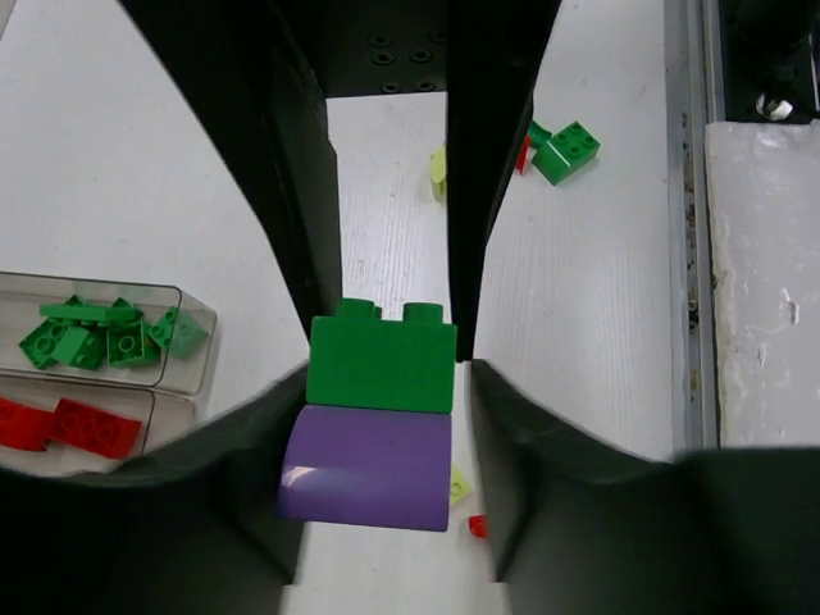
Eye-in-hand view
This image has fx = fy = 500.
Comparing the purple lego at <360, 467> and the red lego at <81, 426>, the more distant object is the red lego.
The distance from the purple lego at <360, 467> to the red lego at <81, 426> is 16 inches.
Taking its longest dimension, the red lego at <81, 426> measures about 3 inches.
